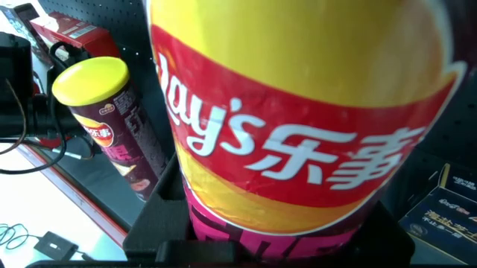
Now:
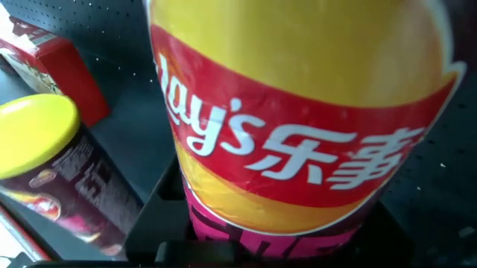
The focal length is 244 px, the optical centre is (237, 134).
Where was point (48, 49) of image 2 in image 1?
[91, 38]
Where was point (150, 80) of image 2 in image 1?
hidden
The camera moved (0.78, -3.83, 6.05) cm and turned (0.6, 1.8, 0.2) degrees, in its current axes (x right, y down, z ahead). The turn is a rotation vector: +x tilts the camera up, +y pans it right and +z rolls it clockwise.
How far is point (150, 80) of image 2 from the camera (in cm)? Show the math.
Match in image 1: hidden, so can't triangulate
Estimated depth: about 47.6 cm
